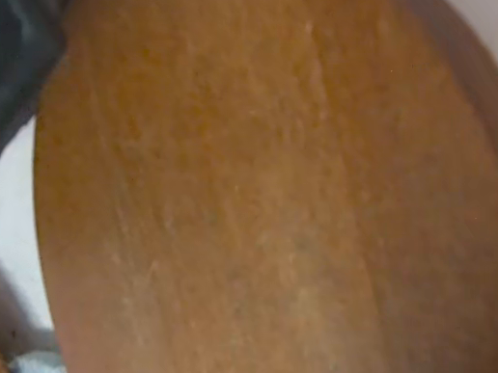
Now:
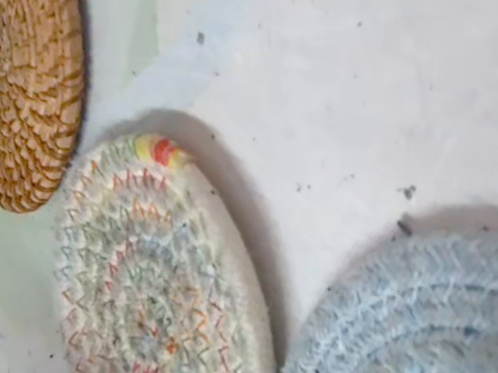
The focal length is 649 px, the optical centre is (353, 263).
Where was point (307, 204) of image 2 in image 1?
out of view
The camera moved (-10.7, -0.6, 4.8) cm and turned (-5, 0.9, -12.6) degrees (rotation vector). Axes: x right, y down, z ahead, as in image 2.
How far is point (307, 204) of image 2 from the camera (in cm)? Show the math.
In image 1: out of view, so can't triangulate
Estimated depth ≈ 14.7 cm
